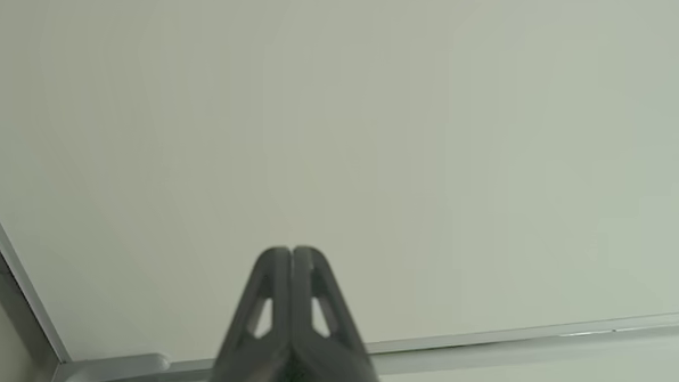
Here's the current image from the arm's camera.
Question: 2000 millimeters — is the spot at <384, 279> closer than that to the camera? Return JSON.
Answer: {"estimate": true}

Question: 1500 millimeters — is the spot at <95, 301> closer than that to the camera? Return JSON.
Answer: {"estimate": true}

Question: 1600 millimeters — is the spot at <633, 53> closer than that to the camera? Return JSON.
Answer: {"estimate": true}

Question: 1200 millimeters — is the spot at <647, 145> closer than that to the camera? Return JSON.
Answer: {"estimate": true}

Question: 490 millimeters — is the spot at <217, 322> closer than that to the camera? Return JSON.
Answer: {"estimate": false}

